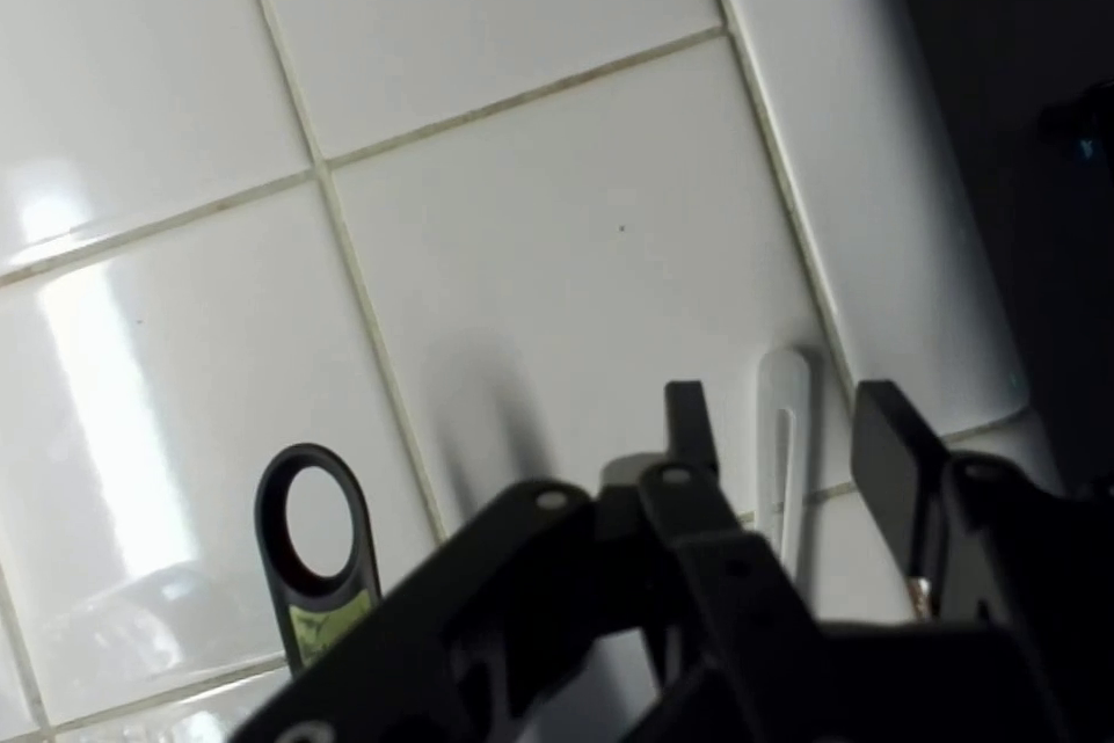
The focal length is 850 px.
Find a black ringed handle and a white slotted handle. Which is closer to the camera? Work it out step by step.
Black ringed handle: pixel (320, 584), depth ≈ 17.4 cm
White slotted handle: pixel (784, 373), depth ≈ 20.0 cm
Compare the depths: 17.4 < 20.0
Answer: black ringed handle
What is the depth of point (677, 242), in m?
0.20
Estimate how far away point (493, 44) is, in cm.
20.4
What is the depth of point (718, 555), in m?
0.09
